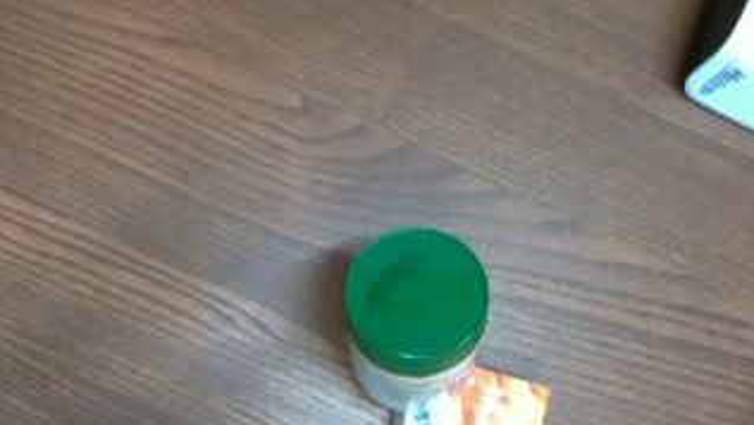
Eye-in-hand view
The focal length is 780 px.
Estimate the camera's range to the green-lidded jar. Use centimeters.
35.5
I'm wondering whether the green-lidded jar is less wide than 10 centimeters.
yep
